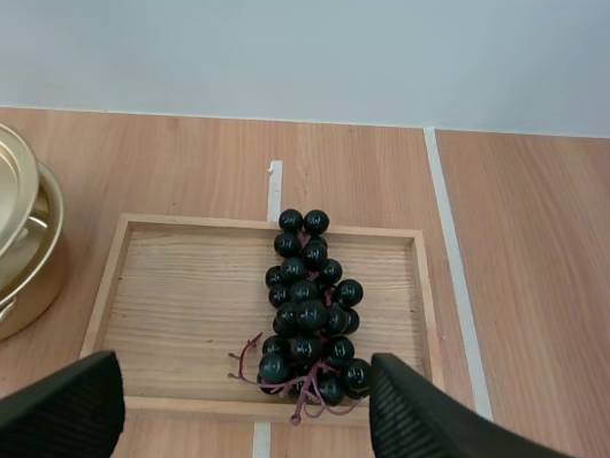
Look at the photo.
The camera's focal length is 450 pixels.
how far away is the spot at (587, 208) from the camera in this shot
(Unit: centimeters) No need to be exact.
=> About 45 cm.
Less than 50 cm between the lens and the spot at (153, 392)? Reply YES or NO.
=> YES.
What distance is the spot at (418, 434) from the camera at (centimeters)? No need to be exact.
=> It's about 8 cm away.
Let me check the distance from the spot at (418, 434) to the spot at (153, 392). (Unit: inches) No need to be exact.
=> That's roughly 11 in.
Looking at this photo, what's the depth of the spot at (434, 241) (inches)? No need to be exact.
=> I'd say 16 in.
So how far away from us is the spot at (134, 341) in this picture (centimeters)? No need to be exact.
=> Estimated at 34 cm.
